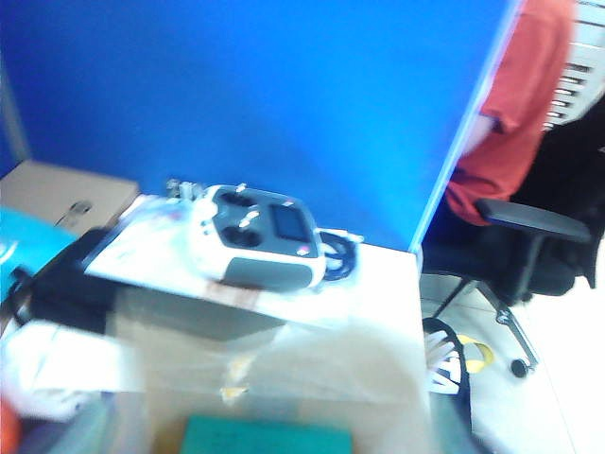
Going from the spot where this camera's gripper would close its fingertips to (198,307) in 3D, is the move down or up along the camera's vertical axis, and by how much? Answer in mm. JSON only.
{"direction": "down", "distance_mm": 44}

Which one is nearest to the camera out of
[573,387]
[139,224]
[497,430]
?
[139,224]

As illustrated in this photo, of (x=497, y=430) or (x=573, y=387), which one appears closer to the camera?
(x=497, y=430)

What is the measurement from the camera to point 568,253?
115.8 cm

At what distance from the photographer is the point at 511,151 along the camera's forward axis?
1.082m

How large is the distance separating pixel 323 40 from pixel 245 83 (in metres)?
0.106

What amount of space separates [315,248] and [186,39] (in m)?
0.278

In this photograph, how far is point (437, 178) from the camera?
0.556 meters

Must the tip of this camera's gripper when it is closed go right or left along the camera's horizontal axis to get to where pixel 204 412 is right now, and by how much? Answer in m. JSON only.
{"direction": "left", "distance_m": 0.060}

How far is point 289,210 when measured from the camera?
1.803 feet

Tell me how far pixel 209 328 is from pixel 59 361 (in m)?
0.128

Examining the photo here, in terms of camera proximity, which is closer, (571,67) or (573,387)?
(573,387)

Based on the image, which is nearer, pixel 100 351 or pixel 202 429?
pixel 202 429

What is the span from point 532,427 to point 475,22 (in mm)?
1210

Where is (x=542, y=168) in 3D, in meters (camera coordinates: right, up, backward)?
(0.677, 0.174, -1.262)

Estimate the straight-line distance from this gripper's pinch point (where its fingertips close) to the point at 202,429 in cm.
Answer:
20.6

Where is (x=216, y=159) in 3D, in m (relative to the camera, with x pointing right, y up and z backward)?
(-0.126, 0.093, -0.579)

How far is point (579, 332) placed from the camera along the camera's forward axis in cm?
154.1

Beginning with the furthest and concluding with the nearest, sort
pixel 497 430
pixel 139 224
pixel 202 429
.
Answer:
pixel 497 430 → pixel 139 224 → pixel 202 429

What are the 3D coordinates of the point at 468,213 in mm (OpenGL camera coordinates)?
(408, 39, -1112)

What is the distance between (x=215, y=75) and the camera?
19.97 inches

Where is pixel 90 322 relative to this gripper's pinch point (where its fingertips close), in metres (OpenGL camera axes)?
(-0.198, -0.051, -0.312)

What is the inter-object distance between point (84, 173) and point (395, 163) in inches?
17.78

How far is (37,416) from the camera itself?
0.344m

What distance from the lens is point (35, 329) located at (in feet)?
1.319

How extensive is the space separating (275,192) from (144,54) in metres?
0.231

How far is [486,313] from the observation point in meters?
1.538
